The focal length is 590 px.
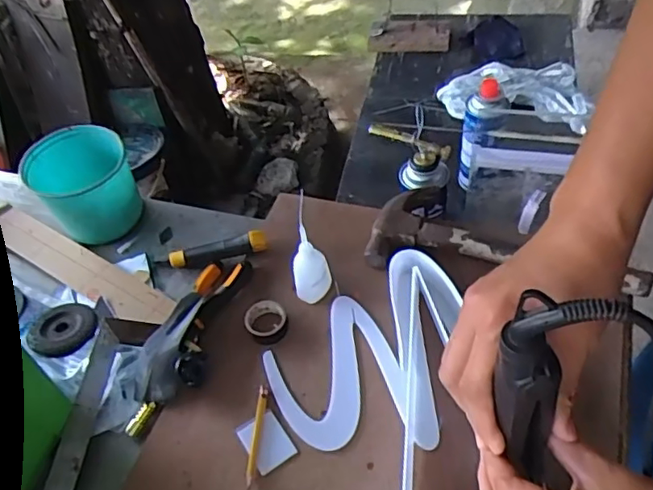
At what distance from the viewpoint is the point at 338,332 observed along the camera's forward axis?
624 millimetres

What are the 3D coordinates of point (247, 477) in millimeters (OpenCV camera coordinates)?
(-72, 212, 534)

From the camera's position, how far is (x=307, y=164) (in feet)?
5.60

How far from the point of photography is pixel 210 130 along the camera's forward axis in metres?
1.71

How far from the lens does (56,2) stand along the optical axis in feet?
4.42

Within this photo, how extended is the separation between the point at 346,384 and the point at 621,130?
34.6 centimetres

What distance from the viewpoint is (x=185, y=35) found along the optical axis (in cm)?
158.6

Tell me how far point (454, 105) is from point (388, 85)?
165 mm

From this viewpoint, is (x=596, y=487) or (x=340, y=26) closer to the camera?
(x=596, y=487)

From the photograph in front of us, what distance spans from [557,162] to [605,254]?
1.296ft

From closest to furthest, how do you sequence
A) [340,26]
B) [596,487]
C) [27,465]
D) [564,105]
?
[596,487]
[27,465]
[564,105]
[340,26]

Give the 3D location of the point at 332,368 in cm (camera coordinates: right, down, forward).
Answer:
(0.6, 12.6, 59.9)

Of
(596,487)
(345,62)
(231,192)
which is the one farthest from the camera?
(345,62)

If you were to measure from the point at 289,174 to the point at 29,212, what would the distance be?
927 mm

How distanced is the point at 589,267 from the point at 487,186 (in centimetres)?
42.1

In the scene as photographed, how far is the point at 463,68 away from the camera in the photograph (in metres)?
1.20

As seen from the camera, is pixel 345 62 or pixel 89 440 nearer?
pixel 89 440

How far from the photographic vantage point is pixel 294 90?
6.474 feet

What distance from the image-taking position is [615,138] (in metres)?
0.36

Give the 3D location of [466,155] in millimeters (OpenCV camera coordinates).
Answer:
(228, -146, 954)

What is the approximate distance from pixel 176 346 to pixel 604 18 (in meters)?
2.20

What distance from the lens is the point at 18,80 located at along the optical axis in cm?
155.1

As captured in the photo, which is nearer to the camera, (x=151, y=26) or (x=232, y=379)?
(x=232, y=379)
